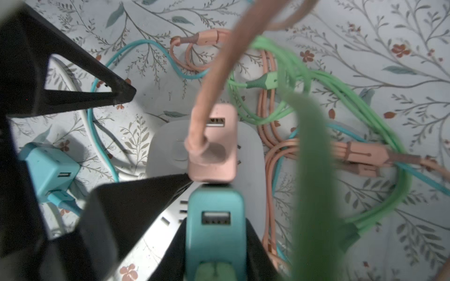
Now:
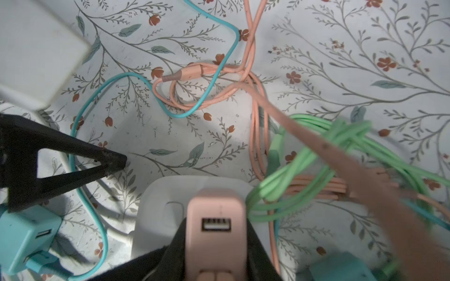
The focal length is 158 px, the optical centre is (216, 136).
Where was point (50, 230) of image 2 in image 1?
[69, 173]
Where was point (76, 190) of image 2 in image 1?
[93, 141]
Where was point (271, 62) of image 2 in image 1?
[286, 40]
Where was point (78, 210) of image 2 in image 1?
[95, 159]
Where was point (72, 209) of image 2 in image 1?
[90, 157]
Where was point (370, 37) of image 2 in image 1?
[388, 23]
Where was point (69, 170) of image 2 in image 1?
[89, 123]
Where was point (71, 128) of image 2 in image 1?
[92, 85]
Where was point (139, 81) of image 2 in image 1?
[158, 48]
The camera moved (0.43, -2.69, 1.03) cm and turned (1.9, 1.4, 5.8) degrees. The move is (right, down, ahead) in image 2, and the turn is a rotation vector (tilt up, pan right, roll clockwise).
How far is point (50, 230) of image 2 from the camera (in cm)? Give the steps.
Same point in image 1: (69, 173)
Lens distortion: small, but non-square pixels can throw off triangulation
Depth by eye: about 14.7 cm
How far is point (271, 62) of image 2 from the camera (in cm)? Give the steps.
Same point in image 1: (286, 40)
Lens distortion: small, but non-square pixels can throw off triangulation
Depth by eye: about 17.2 cm
